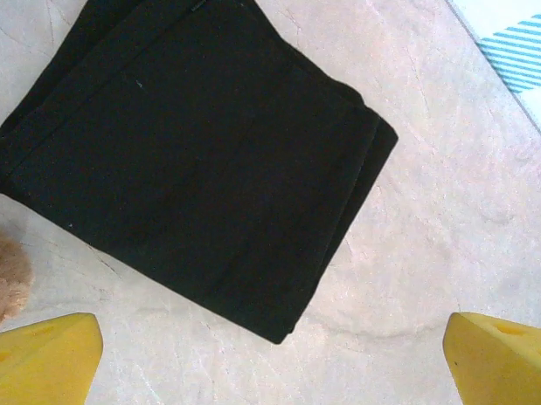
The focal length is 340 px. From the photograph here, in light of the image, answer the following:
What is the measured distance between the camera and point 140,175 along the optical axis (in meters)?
0.204

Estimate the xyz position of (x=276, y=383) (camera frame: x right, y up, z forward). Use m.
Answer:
(0.005, -0.147, 0.276)

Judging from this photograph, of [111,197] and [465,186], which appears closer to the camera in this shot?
[111,197]

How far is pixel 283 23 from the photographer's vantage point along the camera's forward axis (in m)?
0.278

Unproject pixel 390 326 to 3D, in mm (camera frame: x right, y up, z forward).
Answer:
(115, -119, 328)

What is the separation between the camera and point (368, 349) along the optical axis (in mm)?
317

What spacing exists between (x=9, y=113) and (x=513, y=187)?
49.8 centimetres

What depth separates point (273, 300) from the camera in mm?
245

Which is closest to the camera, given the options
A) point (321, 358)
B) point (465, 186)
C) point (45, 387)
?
point (45, 387)

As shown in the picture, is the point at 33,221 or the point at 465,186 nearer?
the point at 33,221

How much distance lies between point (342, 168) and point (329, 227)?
0.148ft

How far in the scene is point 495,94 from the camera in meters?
0.397

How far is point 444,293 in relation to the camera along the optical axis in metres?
0.361

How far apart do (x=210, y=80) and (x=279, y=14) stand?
0.101 meters

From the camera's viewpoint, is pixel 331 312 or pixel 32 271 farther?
pixel 331 312

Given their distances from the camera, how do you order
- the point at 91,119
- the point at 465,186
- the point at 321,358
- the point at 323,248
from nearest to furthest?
the point at 91,119
the point at 323,248
the point at 321,358
the point at 465,186

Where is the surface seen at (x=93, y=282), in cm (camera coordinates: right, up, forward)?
(-11.4, -5.2, 21.9)

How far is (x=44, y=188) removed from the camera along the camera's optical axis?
0.183 metres

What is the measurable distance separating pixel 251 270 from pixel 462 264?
10.38 inches

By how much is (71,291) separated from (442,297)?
1.125 feet

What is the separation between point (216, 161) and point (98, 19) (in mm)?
112

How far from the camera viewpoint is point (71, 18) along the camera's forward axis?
21.4 cm

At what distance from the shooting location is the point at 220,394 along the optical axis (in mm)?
256
